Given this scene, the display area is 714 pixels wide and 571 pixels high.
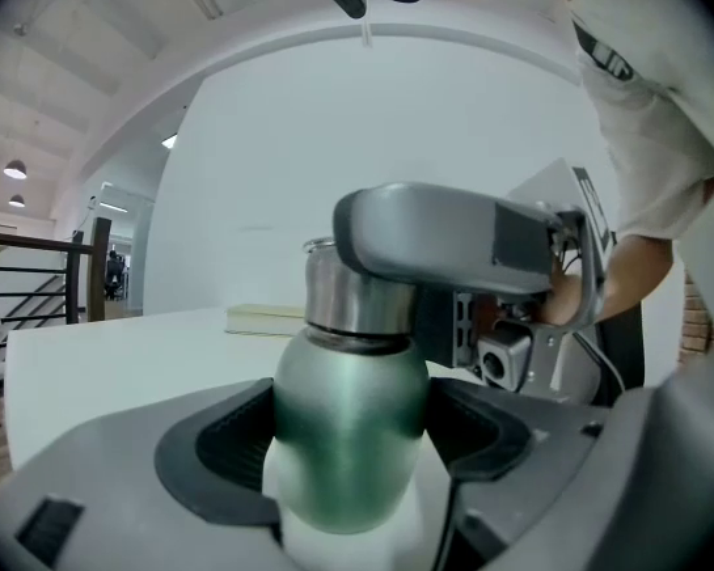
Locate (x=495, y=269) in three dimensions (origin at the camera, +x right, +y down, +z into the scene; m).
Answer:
(0.045, -0.005, 0.057)

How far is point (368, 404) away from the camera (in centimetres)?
7.6

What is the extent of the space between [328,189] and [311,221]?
12.1 centimetres

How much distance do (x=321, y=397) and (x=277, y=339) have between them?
33.6cm

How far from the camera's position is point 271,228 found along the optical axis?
24.05 inches

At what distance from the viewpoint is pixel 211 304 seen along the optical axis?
2.083 ft

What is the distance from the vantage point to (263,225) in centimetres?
61.4

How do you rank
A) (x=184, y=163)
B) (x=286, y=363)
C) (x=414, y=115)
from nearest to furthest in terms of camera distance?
(x=286, y=363), (x=414, y=115), (x=184, y=163)

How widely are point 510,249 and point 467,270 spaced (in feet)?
0.064

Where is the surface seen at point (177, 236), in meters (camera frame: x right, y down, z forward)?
(-0.775, -0.212, 0.662)

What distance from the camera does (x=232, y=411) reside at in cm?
6.5

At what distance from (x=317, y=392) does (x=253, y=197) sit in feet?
2.429

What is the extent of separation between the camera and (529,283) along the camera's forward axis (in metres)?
0.062

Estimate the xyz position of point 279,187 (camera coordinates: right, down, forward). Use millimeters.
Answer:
(-264, -336, 610)

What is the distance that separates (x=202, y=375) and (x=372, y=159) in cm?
69.3

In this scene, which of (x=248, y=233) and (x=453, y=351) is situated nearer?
(x=453, y=351)

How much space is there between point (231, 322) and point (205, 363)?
153 mm

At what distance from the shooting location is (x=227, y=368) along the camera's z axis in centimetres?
22.9

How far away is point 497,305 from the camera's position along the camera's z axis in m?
0.120

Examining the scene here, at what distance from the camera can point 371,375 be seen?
0.261ft

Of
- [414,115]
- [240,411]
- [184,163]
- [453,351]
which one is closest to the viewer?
[240,411]

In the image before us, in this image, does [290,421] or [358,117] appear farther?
[358,117]

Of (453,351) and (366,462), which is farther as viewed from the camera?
(453,351)
